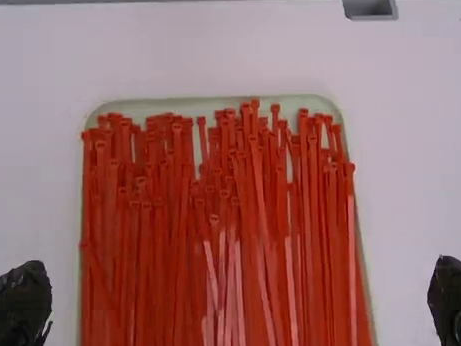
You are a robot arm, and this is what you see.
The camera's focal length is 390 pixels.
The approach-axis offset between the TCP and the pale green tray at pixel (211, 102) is 31.3 centimetres.
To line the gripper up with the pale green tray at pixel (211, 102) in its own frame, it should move 3.0 centimetres left and 7.4 centimetres down.
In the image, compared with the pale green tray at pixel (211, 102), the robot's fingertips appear lower.
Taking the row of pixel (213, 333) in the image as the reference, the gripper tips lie above it.
